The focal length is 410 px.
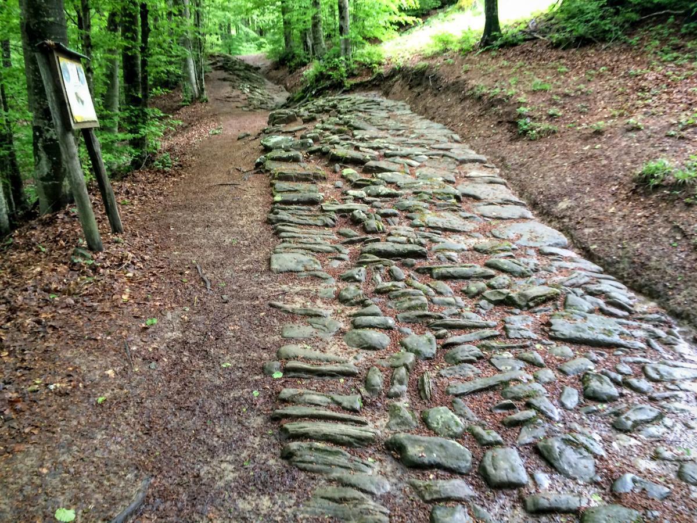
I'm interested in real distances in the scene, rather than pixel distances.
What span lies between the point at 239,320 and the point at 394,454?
215 cm

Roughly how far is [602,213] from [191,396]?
18.7 ft

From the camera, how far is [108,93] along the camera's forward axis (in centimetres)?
926

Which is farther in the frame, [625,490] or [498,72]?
[498,72]

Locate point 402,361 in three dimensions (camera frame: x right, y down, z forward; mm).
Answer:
(477, 885, 3664)

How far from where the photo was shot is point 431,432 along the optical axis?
9.80ft

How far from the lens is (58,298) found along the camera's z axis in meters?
4.22

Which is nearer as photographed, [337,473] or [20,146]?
[337,473]

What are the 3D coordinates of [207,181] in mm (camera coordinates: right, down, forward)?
(-2901, -1657, 8500)

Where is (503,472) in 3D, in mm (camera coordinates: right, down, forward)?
(995, 1357, 2652)

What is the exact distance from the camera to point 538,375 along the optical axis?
347 cm

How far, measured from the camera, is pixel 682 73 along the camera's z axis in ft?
25.6

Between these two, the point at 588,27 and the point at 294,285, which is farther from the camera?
the point at 588,27

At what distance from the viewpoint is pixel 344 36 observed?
14.4 metres

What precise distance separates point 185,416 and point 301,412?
88cm

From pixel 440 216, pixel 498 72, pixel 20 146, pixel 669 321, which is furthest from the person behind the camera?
pixel 498 72

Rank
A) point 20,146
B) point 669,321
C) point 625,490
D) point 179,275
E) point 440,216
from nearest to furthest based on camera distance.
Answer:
point 625,490 < point 669,321 < point 179,275 < point 440,216 < point 20,146

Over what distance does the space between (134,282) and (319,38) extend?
51.0 ft

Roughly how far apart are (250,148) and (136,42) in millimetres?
3121

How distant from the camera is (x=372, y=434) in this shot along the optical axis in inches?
117

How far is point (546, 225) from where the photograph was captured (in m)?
6.24

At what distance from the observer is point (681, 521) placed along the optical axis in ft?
7.64

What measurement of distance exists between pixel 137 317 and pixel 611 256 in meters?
5.56
